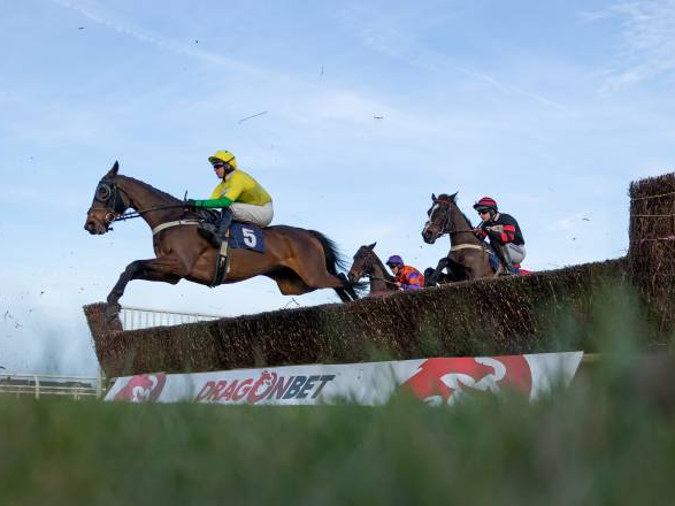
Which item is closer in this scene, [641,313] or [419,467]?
[419,467]

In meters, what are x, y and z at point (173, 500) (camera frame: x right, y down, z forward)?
(-0.23, 0.35, 1.26)

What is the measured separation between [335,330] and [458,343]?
1.68 metres

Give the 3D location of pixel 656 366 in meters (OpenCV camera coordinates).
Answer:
(0.50, 0.18, 1.38)

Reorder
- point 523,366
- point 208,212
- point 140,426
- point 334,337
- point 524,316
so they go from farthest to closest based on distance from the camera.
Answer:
point 208,212, point 334,337, point 524,316, point 523,366, point 140,426

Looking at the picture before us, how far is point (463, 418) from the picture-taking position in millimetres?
1972

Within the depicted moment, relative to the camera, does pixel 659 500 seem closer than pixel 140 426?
Yes

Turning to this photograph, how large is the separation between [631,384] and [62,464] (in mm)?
967

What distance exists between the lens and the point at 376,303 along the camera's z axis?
915cm

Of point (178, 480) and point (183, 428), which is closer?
point (178, 480)

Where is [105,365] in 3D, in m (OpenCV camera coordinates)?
(-3.55, 1.71, 13.50)

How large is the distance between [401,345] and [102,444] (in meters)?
7.42

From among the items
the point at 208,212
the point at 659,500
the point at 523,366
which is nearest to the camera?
the point at 659,500

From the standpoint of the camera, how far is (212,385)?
952 cm

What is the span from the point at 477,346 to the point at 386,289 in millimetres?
11993

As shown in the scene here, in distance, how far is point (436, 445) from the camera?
1.26 meters

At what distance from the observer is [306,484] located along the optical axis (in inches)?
49.5

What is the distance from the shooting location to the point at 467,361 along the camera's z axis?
263 inches

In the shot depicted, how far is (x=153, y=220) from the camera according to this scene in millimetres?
11905

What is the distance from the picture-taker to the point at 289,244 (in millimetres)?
12848

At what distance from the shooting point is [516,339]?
795 cm

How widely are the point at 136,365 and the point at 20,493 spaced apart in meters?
12.2

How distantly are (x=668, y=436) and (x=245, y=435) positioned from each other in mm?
757
